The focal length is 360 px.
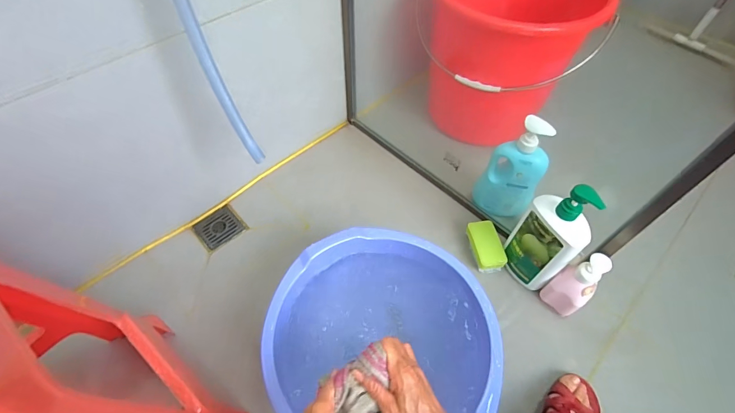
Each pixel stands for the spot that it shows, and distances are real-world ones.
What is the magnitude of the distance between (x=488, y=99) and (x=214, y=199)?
0.730 meters

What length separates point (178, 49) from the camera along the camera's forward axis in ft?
1.909

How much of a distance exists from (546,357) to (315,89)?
73.9 centimetres

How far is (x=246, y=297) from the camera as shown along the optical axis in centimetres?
74.0

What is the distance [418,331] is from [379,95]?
665mm

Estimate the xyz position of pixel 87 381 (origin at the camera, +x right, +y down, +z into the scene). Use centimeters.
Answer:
(-48.4, 30.3, 61.9)

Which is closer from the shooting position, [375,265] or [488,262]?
[375,265]

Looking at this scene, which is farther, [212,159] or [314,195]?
[314,195]

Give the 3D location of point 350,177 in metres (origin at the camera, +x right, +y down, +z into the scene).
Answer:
(-0.041, -0.072, 0.895)

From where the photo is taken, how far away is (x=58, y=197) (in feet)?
1.971

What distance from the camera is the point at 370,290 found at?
1.980 feet

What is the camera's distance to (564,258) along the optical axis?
61.6 centimetres

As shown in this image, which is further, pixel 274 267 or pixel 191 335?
pixel 274 267

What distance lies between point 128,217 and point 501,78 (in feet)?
2.921

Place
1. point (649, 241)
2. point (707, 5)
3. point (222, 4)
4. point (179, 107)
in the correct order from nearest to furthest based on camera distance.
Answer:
point (222, 4), point (179, 107), point (649, 241), point (707, 5)

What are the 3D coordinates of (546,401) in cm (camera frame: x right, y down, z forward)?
(30.1, 32.8, 60.3)

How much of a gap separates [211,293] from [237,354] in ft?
0.440

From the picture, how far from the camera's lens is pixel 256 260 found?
78.7 cm

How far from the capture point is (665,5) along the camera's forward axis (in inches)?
47.23

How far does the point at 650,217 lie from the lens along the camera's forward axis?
534mm

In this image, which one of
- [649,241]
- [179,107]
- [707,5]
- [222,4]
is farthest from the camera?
[707,5]

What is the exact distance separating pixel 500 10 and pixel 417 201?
1.753 ft

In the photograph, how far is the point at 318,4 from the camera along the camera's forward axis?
2.359 feet
